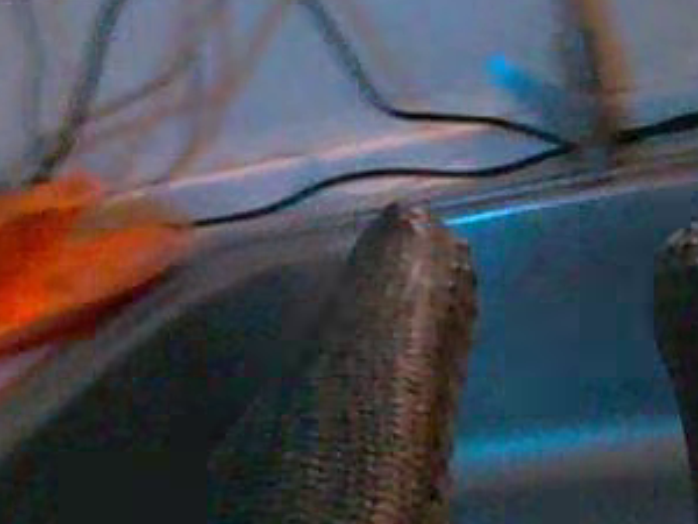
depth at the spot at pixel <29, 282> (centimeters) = 56.2
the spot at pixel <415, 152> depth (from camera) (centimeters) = 63.2
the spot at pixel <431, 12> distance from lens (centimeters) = 60.5
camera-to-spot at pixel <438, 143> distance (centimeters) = 62.5
